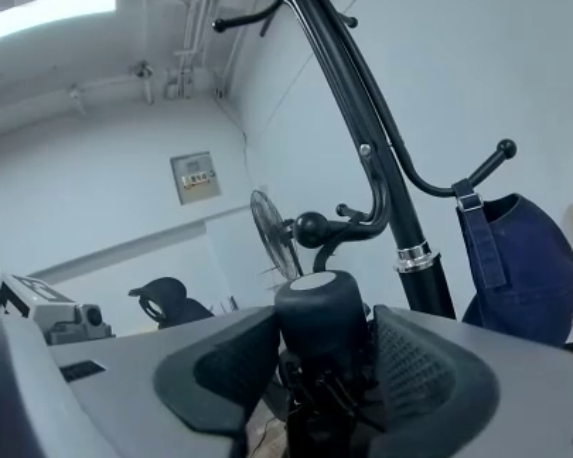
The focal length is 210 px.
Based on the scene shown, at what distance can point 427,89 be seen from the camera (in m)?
0.720

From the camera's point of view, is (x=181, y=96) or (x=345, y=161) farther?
(x=181, y=96)

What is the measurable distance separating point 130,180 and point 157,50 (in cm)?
140.1

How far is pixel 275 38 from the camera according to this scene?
1520 millimetres

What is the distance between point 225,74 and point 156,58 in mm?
869

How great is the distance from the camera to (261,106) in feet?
6.741

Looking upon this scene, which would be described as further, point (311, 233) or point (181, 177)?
point (181, 177)

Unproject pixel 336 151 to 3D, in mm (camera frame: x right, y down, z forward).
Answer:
(338, -537, 1396)

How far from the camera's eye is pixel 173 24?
56.48 inches

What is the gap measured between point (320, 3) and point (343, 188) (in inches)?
51.69

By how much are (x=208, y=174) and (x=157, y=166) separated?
0.595 m

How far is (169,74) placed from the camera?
1996mm

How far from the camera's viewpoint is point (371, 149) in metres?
0.192

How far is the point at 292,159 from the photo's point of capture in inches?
73.62

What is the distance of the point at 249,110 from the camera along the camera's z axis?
2.291 meters

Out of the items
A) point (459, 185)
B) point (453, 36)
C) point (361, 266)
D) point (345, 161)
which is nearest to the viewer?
point (459, 185)

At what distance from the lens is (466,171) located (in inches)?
28.20

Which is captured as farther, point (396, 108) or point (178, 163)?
point (178, 163)

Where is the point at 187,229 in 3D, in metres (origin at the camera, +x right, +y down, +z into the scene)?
(-1.121, 0.024, 2.387)

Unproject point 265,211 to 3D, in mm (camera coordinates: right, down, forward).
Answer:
(-181, -147, 1813)

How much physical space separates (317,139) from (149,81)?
214.6cm

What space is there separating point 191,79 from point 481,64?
9.362 ft

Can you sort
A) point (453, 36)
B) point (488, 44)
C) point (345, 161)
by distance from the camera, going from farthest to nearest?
point (345, 161) → point (453, 36) → point (488, 44)
